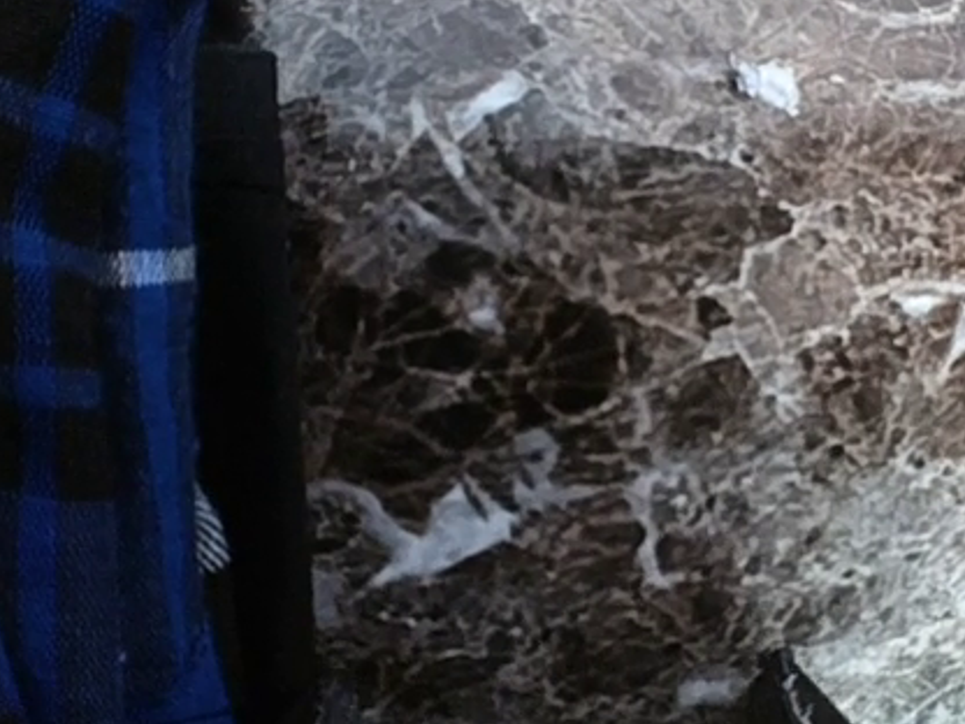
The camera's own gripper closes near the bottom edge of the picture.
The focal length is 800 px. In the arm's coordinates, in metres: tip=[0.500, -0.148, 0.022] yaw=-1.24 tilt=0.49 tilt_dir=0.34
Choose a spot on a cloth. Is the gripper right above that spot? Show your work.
Cloth: at (38, 291)
Going straight down, the gripper lands at: (556, 691)
Offset right in the image ≈ -0.041 m
Offset up in the image ≈ 0.051 m
Image right, in the arm's axes = (cos(yaw), sin(yaw)) = (cos(-1.24), sin(-1.24)) = (0.325, -0.946)
Image up, in the arm's axes = (-sin(yaw), cos(yaw)) = (0.946, 0.325)
Move = offset right * image right + offset up * image up = -0.041 * (0.325, -0.946) + 0.051 * (0.946, 0.325) = (0.035, 0.055) m
New position = tip + move = (0.500, -0.148) + (0.035, 0.055) = (0.535, -0.093) m
Distance to move = sqrt(0.035^2 + 0.055^2) = 0.065 m
Lined up (within 0.02 m)? 0.065 >= 0.02, so no
